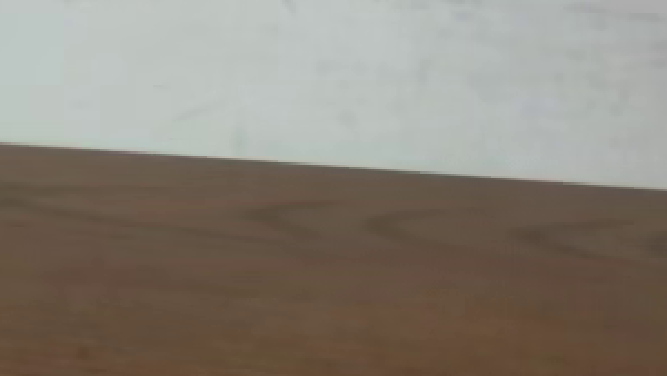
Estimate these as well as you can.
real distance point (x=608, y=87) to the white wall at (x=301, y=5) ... 25.1 centimeters
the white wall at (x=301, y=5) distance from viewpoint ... 57.1 centimeters
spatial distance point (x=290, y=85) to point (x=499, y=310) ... 25.7 centimeters
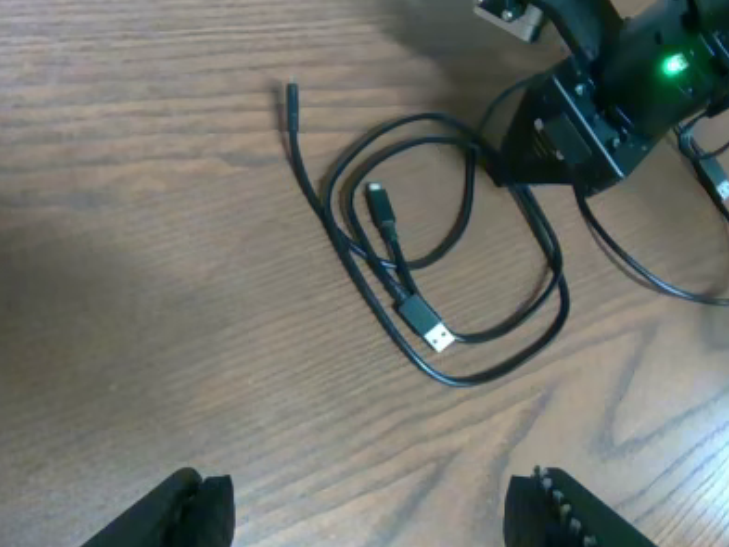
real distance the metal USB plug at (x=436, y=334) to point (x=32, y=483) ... 19.9 centimeters
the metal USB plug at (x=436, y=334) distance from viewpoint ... 32.7 centimeters
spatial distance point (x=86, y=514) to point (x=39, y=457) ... 2.9 centimeters
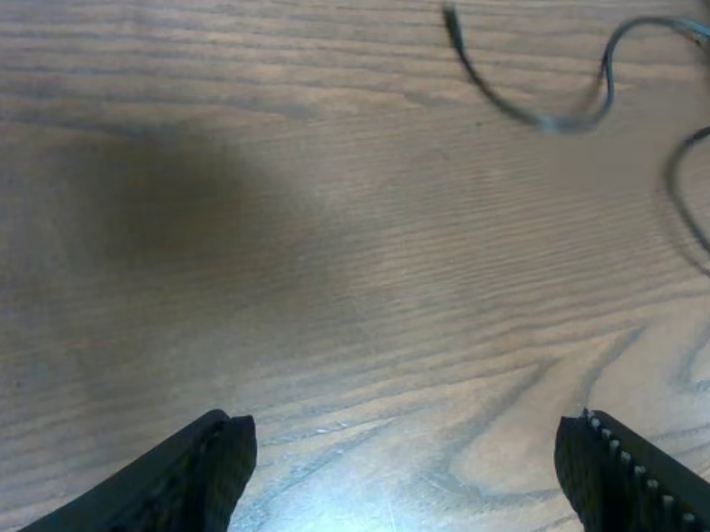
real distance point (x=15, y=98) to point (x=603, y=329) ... 35.7 centimeters
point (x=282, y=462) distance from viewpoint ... 24.3 centimeters
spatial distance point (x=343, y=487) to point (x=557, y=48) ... 34.4 centimeters
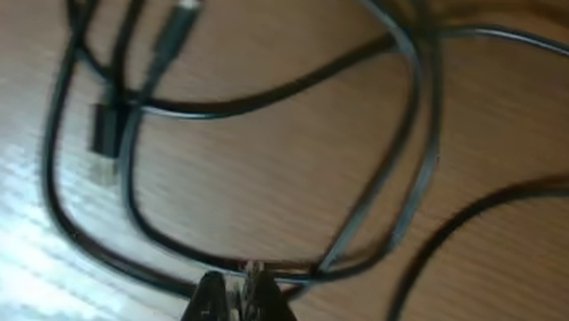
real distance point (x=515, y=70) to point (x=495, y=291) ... 10.0 centimeters
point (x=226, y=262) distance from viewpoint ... 23.5 centimeters
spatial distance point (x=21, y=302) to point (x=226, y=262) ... 9.5 centimeters
